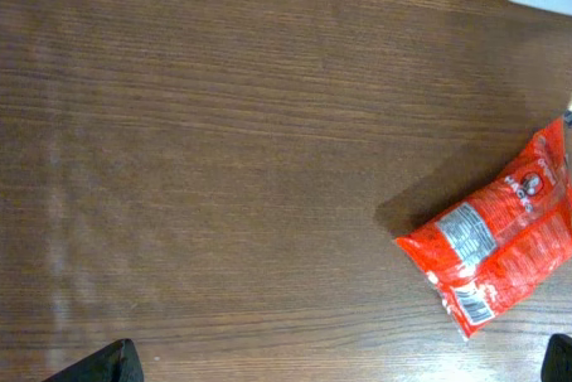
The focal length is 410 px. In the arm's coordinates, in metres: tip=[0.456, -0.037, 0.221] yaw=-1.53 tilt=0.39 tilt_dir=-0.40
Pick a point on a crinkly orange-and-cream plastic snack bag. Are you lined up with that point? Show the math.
Crinkly orange-and-cream plastic snack bag: at (488, 250)
Going straight down, the gripper lands at: (292, 228)
Error right in the picture ≈ 0.147 m
Error up in the picture ≈ -0.014 m
Picture right, in the arm's axes = (cos(yaw), sin(yaw)) = (cos(-1.53), sin(-1.53)) = (0.041, -0.999)
Picture up, in the arm's axes = (-sin(yaw), cos(yaw)) = (0.999, 0.041)
Move = error right * picture right + error up * picture up = 0.147 * (0.041, -0.999) + (-0.014) * (0.999, 0.041) = (-0.008, -0.147) m
New position = tip + move = (0.456, -0.037) + (-0.008, -0.147) = (0.448, -0.184) m
Distance to move = sqrt((-0.008)^2 + (-0.147)^2) = 0.147 m
Lined up (within 0.02 m)? 0.147 >= 0.02, so no
